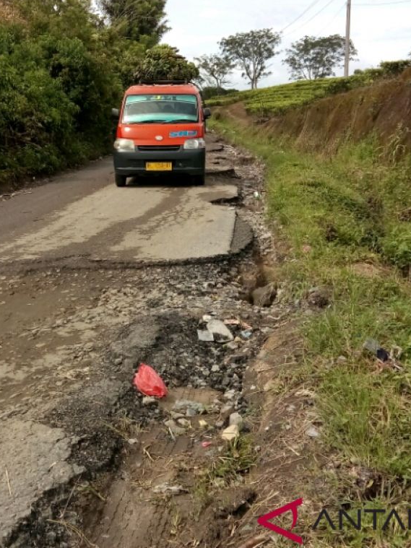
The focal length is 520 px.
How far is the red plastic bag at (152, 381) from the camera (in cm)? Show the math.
Endpoints: (137, 368), (165, 396)
Actual size ≈ 24.3 cm
Apparent size = sqrt((165 - 137)^2 + (396 - 368)^2) = 40 px
Depth = focal length * actual size / apparent size = 520 * 24.3 / 40 = 315.9 cm
